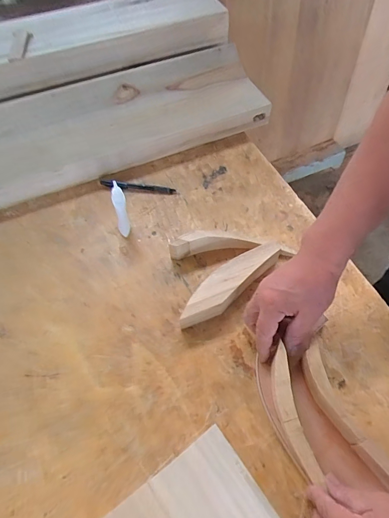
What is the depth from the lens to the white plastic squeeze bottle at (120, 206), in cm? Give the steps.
Opposite edges: (113, 180), (127, 237)
True size across the line of sight ~ 9.1 cm
Apparent size = sqrt((127 - 113)**2 + (237 - 180)**2) = 59 px
Focal length ~ 340 px
Depth = focal length * true size / apparent size = 340 * 9.1 / 59 = 52.4 cm
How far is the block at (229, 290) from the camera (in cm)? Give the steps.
Opposite edges: (181, 329), (273, 242)
True size across the line of sight ~ 18.4 cm
Apparent size = sqrt((273 - 181)**2 + (329 - 242)**2) = 127 px
Depth = focal length * true size / apparent size = 340 * 18.4 / 127 = 49.3 cm
